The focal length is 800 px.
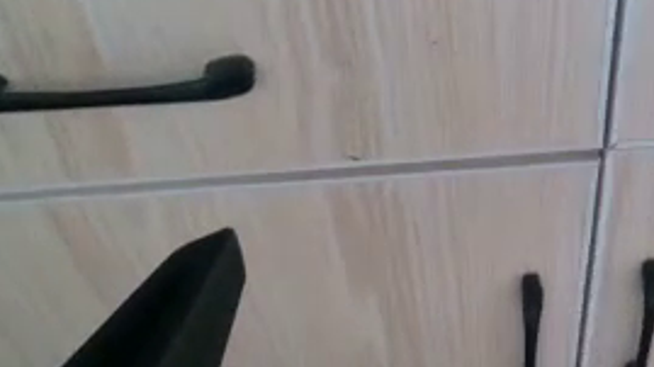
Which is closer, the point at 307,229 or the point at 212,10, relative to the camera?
the point at 212,10

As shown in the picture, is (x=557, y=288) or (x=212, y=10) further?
(x=557, y=288)

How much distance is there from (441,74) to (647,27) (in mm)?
96

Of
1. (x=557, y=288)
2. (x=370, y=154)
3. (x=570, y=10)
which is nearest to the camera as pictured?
(x=570, y=10)

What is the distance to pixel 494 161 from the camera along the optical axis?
41.1 cm

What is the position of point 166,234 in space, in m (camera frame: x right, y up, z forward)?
(-0.084, -0.029, 0.463)

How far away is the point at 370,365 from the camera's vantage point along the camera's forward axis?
55.9 centimetres

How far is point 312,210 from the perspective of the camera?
44.2 centimetres

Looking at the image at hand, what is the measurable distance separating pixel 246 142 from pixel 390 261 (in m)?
0.12

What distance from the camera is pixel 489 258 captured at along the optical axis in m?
0.47

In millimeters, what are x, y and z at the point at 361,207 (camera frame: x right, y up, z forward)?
(19, -14, 439)

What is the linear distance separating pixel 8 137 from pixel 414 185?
0.19 meters

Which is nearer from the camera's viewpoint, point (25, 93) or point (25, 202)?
point (25, 93)

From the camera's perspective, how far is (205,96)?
373 mm

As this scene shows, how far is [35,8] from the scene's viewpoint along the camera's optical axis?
360mm

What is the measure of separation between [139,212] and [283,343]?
0.14 meters

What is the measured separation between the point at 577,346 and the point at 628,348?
1.56 inches

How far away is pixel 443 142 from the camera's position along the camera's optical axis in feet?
1.32

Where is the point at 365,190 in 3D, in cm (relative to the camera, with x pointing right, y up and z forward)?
(2.1, -0.4, 42.9)

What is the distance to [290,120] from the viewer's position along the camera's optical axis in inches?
15.56

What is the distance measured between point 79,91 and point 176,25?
55 millimetres

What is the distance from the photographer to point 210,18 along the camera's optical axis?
1.173 ft

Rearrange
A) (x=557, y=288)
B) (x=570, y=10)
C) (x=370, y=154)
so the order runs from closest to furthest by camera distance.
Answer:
(x=570, y=10) < (x=370, y=154) < (x=557, y=288)
